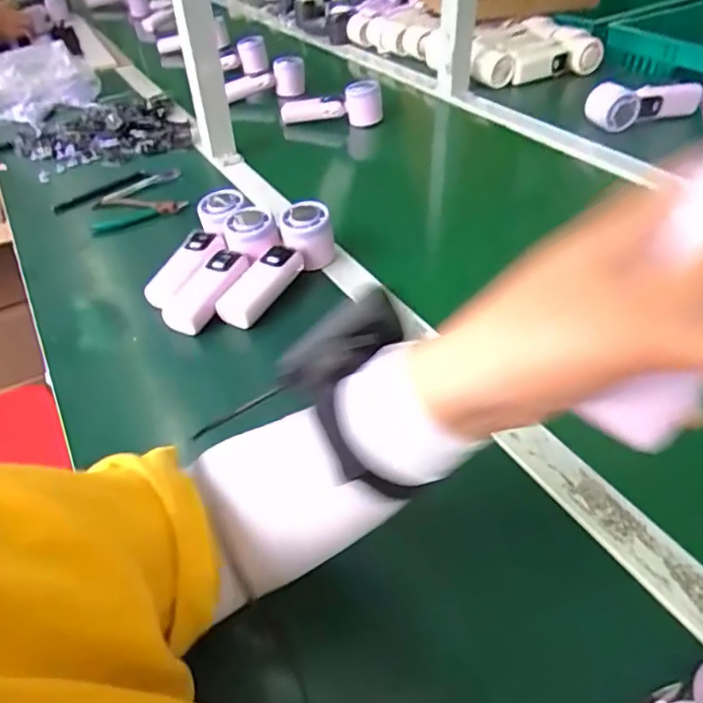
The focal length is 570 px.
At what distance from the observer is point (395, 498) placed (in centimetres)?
27.1

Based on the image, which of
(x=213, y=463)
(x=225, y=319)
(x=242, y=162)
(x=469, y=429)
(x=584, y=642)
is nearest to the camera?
(x=469, y=429)

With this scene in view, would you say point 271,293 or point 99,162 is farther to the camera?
point 99,162

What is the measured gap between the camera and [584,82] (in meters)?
1.070

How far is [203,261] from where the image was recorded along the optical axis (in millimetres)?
602

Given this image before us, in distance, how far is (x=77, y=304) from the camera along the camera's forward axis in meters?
0.620

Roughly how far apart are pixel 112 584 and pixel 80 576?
0.61 inches

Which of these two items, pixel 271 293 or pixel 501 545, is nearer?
pixel 501 545

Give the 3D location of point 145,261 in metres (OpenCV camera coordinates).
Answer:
(-0.270, -0.116, 0.746)

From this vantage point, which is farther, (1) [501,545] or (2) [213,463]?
(1) [501,545]

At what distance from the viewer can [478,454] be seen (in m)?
0.431

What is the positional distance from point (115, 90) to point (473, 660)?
4.109 feet

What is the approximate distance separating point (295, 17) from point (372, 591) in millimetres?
1487

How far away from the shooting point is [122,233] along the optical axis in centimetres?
74.9

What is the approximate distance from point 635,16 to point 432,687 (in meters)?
1.179

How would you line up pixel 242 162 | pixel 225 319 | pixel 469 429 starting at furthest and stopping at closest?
pixel 242 162, pixel 225 319, pixel 469 429

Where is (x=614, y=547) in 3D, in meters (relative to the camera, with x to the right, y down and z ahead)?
(0.171, 0.129, 0.375)

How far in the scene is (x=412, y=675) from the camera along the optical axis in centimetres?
41.9

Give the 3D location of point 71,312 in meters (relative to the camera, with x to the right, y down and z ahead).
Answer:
(-0.305, -0.041, 0.612)

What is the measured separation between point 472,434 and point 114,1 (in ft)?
6.982

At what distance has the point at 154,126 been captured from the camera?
97.4 centimetres

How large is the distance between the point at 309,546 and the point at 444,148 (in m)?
1.002

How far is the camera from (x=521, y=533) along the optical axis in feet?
1.400
